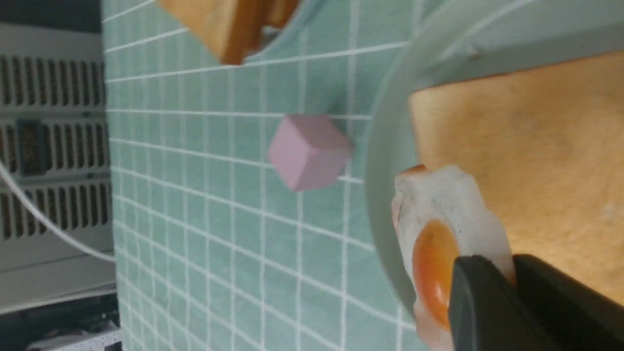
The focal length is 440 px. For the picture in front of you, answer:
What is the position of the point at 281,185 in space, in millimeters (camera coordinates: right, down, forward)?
(-32, 2, 349)

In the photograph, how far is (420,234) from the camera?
0.146m

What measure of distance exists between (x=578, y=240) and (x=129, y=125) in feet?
1.838

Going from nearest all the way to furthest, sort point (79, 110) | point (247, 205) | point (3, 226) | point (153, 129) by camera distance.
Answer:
point (247, 205) < point (153, 129) < point (3, 226) < point (79, 110)

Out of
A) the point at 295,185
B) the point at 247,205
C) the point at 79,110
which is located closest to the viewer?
the point at 295,185

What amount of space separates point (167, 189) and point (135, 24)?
210mm

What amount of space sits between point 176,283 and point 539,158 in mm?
449

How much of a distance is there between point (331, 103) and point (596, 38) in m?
0.159

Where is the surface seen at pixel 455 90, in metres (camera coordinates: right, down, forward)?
(0.062, -0.043, 0.205)

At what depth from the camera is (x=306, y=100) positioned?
316 mm

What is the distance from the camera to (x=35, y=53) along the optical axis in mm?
696

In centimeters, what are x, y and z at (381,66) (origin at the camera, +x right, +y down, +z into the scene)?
(3.6, -7.0, 26.2)

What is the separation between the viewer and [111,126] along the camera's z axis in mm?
649

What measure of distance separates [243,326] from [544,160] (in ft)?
1.052

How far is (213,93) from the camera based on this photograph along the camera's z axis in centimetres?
41.6

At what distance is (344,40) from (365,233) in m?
0.124

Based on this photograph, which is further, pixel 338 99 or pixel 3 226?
pixel 3 226

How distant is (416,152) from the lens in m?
0.242

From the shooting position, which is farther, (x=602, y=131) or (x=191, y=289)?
(x=191, y=289)

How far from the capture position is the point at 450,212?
133 mm

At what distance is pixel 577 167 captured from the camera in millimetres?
167

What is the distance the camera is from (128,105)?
58.8 centimetres

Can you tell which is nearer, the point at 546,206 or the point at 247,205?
the point at 546,206
